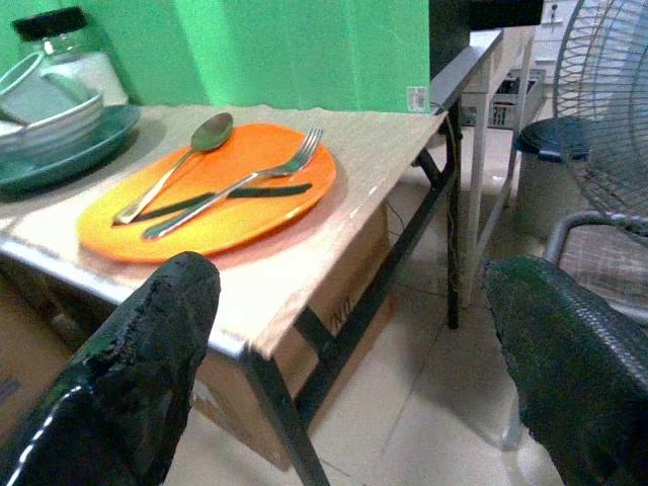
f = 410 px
Seen from the camera, the point at 443,110 lies at a depth of 45.8 centimeters.
Seen from the camera, the point at 90,68 lies at a depth of 61.7 centimeters.
Seen from the camera, the point at 260,441 lies at a depth of 79.4 centimeters.
Seen from the camera, the point at 141,132 lies at a depth of 57.8 centimeters.
Seen from the camera, the point at 365,24 lies at a depth of 43.1 centimeters.
Seen from the camera, the point at 219,285 lies at a depth of 10.3 centimeters.
The point at 141,132 and the point at 195,332 are 57.1 centimeters apart.
